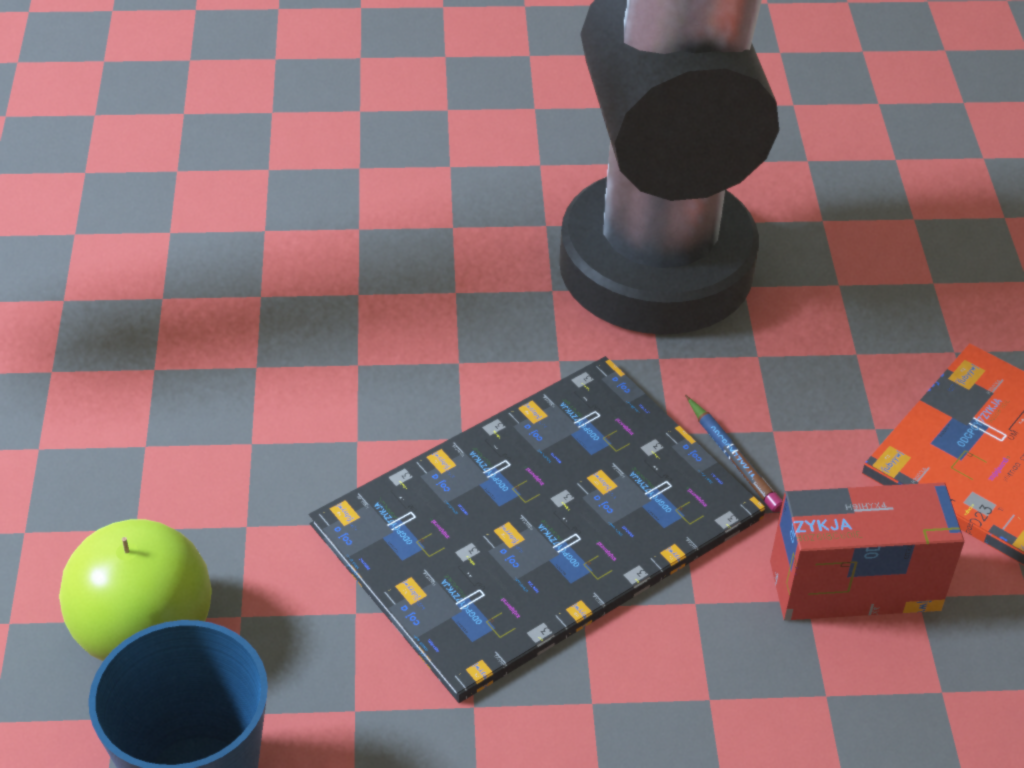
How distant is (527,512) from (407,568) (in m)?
0.07

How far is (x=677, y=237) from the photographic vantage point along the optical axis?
105.4 cm

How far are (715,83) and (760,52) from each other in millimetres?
338

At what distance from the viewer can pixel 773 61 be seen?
126.9 cm

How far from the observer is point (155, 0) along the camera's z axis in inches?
51.26

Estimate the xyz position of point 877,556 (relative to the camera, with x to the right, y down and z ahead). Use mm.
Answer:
(185, 87, 905)

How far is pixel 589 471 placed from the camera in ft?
3.26

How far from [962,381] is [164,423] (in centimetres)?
46.4

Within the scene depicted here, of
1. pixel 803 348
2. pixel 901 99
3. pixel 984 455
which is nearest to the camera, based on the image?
pixel 984 455

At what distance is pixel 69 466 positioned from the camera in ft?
3.28

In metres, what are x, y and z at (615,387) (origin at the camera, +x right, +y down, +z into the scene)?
(0.060, 0.002, 1.039)

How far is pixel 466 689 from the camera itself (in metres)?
0.90

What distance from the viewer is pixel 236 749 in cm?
78.9

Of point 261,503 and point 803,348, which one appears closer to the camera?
point 261,503

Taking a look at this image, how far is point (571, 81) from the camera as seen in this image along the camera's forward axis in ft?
4.09

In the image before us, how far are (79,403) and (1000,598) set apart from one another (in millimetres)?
526

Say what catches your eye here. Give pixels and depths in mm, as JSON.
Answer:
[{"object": "book", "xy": [533, 524], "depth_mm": 969}]

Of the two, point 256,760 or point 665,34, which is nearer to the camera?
point 256,760
